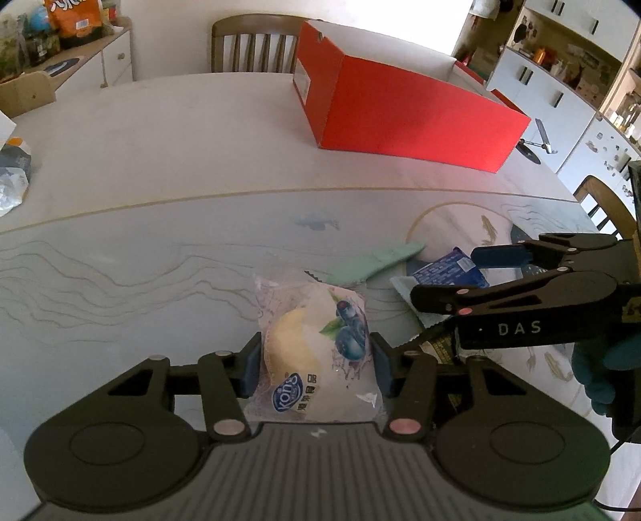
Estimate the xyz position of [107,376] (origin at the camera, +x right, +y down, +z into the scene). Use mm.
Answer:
(-124, 65, 137)

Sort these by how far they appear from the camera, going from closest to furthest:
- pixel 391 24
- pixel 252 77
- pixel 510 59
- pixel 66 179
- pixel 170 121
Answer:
pixel 66 179
pixel 170 121
pixel 252 77
pixel 391 24
pixel 510 59

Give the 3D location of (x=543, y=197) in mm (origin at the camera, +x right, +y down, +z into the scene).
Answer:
(386, -119, 394)

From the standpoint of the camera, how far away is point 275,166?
271 millimetres

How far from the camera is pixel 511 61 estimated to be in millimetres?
1632

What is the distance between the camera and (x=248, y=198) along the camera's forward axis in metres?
0.24

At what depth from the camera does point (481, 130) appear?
0.30 meters

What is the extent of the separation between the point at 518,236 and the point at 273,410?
1.087 ft

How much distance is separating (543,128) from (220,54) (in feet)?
3.17

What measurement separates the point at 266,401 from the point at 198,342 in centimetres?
7.0

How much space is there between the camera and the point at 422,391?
7.3 centimetres

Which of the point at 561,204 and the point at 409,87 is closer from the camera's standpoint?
the point at 409,87

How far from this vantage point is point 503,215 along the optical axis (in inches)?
12.44

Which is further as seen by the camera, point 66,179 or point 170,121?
point 170,121

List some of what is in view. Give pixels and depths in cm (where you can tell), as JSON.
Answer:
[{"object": "big open red box", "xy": [405, 116], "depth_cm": 27.8}, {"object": "clear bread packet", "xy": [316, 348]}, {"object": "pale patterned table", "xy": [168, 168], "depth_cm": 24.4}, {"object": "wooden chair", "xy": [248, 43], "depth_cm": 81.3}]

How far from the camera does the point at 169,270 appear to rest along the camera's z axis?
0.613ft

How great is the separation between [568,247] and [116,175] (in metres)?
0.38

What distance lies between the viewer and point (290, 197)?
250 millimetres
